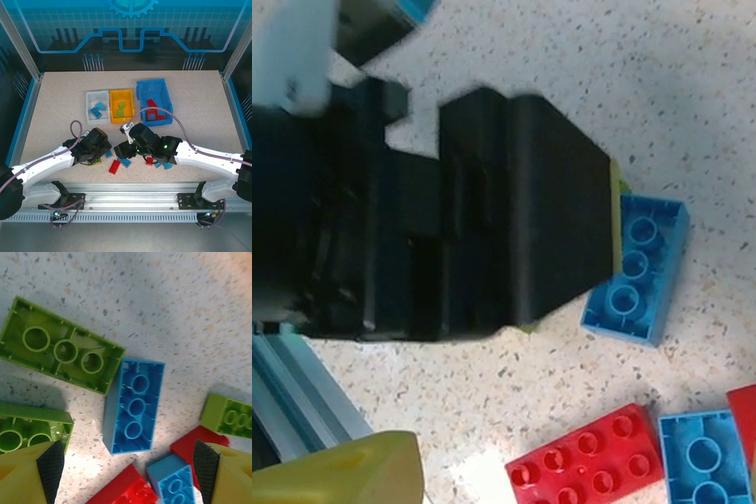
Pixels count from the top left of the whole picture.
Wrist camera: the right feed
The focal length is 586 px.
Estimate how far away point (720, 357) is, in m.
0.25
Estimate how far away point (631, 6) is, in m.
0.33
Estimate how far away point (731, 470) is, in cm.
22.0
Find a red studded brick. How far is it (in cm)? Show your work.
Position in the image: (583, 466)
Edges: (518, 500), (656, 437)
Apparent size = √((656 − 518)² + (500 − 437)²) = 152 px
Real size ≈ 6.4 cm
Distance = focal length × real size ÷ apparent size = 586 × 6.4 ÷ 152 = 24.7 cm
